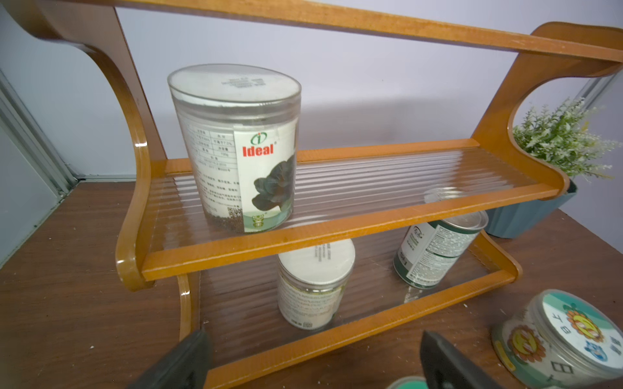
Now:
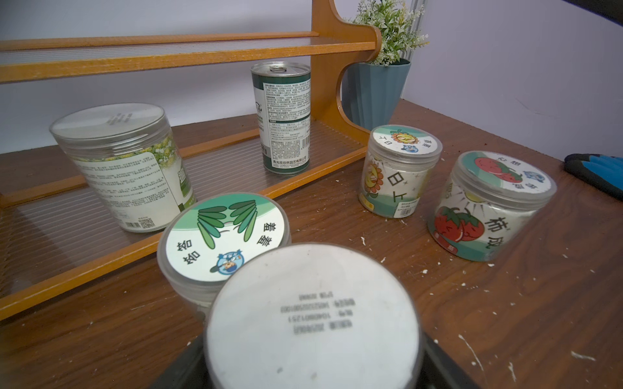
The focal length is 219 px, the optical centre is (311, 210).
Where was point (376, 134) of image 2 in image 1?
[547, 308]
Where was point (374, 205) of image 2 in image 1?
[516, 368]
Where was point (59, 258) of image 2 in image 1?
[239, 331]
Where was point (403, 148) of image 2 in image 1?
[587, 347]
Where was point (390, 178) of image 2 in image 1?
[555, 364]
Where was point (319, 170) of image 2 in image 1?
[454, 296]
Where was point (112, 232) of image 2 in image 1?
[274, 314]
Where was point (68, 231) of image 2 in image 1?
[241, 298]
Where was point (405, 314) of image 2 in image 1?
out of view
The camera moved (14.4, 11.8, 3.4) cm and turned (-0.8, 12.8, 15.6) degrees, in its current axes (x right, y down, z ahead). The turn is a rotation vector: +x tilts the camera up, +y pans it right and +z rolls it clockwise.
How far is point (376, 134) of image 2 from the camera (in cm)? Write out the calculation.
Match in image 1: (547, 308)
Lens distortion: small, but non-square pixels can throw off triangulation
Depth ~ 26.9 cm
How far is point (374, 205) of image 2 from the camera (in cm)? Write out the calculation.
Match in image 1: (516, 368)
Lens distortion: small, but non-square pixels can throw off triangulation
Depth ~ 29.0 cm
